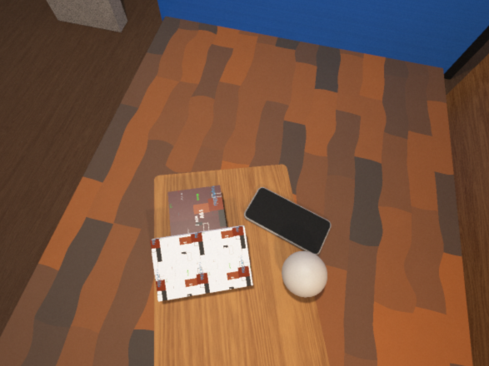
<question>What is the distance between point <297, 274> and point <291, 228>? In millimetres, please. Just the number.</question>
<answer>98</answer>
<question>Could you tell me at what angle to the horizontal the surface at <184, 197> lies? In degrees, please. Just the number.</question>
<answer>0</answer>
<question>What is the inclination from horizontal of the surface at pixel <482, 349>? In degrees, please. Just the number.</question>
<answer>90</answer>
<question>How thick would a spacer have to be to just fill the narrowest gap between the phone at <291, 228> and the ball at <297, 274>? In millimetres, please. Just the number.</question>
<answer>16</answer>
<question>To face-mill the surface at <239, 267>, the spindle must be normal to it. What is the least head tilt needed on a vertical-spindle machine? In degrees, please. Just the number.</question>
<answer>20</answer>
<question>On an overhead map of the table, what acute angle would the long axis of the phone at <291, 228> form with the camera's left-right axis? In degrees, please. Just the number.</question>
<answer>29</answer>
